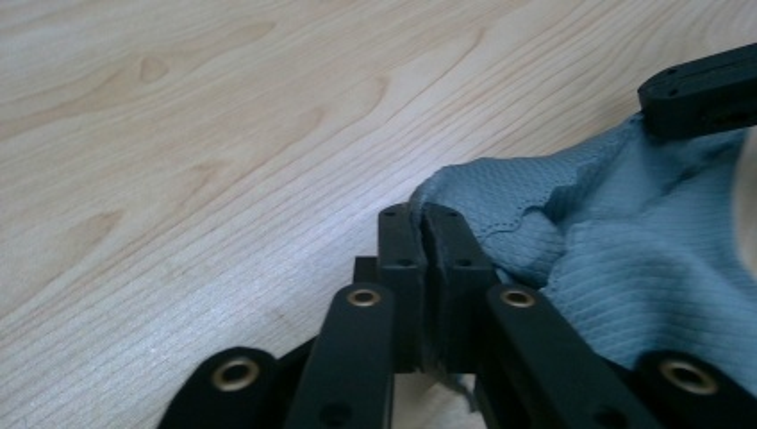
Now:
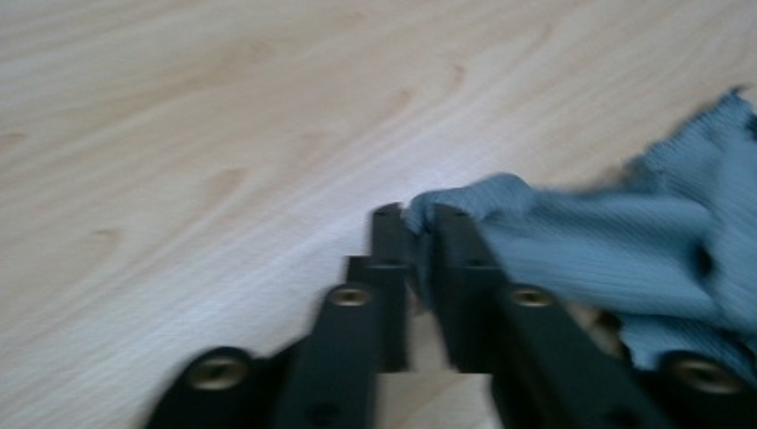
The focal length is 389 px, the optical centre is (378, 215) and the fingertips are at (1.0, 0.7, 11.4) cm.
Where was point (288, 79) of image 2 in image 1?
[182, 100]
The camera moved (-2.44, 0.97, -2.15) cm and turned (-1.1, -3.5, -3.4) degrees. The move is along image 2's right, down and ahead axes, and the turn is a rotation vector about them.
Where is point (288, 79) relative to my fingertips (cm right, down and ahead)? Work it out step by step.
In image 1: (182, 100)
Lens distortion: small
Corrected for the turn = (182, 100) rotated by (1.1, 3.5, 3.4) degrees = (217, 85)
Disparity in x = 217 - 288 = -71 px
Pixels from centre = 217 - 378 = -161 px
Depth = (focal length · move right - pixels from centre · move ahead) / disparity = (389 · (-2.44) - (-161) · (-2.15)) / (-71) = (-949.16 - 346.15) / (-71) = -1295.31 / (-71) = 18.2 cm
Right of the camera = (x - centre x) · depth / focal length = (288 - 378) · 18.2 / 389 = -4.2 cm
Down from the camera = (y - centre y) · depth / focal length = (79 - 215) · 18.2 / 389 = -6.4 cm
Offset = (right, down, depth) - fingertips = (-4.2, -6.4, 18.2) - (1.0, 0.7, 11.4) = (-5.2, -7.1, 6.8) cm
If I closed now, would that point be between the fingertips? no
